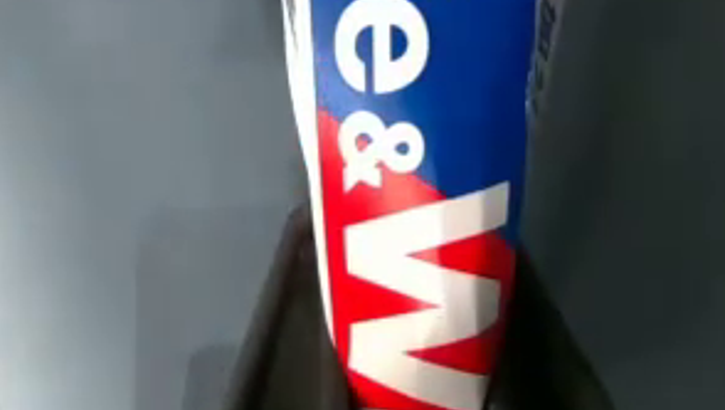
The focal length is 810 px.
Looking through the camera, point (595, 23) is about 22.5 centimeters away.
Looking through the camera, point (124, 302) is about 17.6 centimeters away.
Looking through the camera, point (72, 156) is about 17.7 centimeters away.
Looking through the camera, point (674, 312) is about 22.2 centimeters away.
